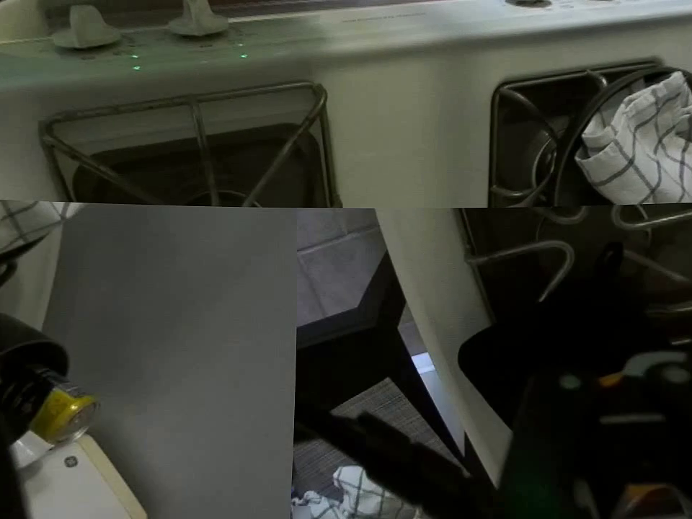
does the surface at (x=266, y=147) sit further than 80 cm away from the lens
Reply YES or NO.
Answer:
NO
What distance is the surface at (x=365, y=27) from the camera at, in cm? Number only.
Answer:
48.2
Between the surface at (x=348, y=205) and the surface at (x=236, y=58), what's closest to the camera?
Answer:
surface at (x=236, y=58)
